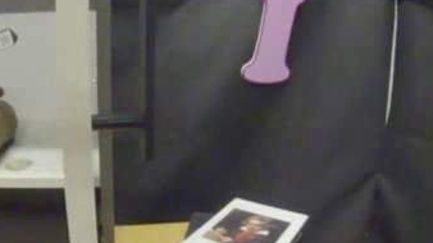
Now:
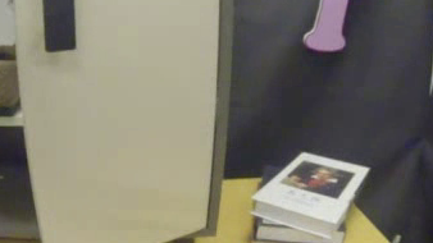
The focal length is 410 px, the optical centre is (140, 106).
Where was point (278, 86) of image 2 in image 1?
[211, 124]
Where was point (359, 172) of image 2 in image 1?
[296, 220]
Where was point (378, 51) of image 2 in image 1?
[326, 81]
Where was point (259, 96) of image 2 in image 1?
[191, 133]
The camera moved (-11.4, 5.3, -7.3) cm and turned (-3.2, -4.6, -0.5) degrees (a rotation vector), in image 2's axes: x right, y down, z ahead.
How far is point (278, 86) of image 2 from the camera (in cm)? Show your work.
Same point in image 1: (211, 124)
Lens distortion: too large to triangulate
Depth ≈ 105.7 cm
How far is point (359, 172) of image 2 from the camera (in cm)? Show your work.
Same point in image 1: (296, 220)
Lens distortion: too large to triangulate
Depth ≈ 76.1 cm
